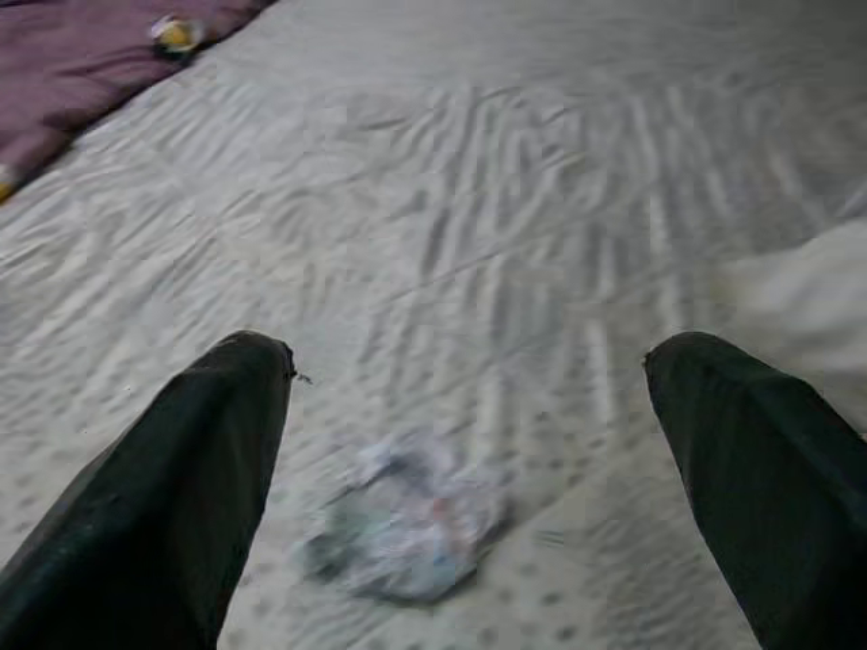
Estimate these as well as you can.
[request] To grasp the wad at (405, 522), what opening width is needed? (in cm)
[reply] Maybe 7.6 cm.
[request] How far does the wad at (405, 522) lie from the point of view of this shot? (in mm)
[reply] Maybe 273 mm.
